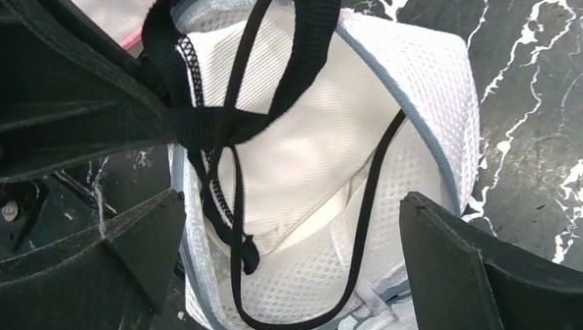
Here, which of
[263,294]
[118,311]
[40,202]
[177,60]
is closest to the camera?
[118,311]

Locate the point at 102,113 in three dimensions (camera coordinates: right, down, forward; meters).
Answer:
(-0.076, -0.021, 0.174)

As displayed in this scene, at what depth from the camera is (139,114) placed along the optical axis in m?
0.182

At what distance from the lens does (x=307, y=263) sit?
22.9 cm

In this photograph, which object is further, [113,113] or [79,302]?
[113,113]

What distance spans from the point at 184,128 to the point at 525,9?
0.216m

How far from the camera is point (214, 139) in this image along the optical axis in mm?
178

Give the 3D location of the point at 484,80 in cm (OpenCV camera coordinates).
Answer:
(11.9, -5.3, 25.5)

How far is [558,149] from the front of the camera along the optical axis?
23.4 cm

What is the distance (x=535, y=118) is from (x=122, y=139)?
22.3cm

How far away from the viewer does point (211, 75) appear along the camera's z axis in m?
0.182

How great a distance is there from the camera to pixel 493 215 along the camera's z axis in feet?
0.802

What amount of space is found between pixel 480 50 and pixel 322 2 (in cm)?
15.0

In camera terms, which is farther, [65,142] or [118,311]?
[65,142]

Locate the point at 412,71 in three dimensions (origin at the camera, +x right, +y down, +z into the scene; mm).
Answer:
(50, -39, 174)

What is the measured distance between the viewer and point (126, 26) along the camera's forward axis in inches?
12.11

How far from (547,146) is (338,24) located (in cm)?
15.0

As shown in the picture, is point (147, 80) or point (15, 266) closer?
point (15, 266)

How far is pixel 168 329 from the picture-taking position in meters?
0.334

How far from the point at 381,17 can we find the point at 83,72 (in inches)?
7.94

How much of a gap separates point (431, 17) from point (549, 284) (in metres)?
0.247

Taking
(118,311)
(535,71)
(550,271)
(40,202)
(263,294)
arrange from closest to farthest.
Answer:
(550,271) < (118,311) < (263,294) < (535,71) < (40,202)

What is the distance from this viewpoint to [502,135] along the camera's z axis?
0.247m
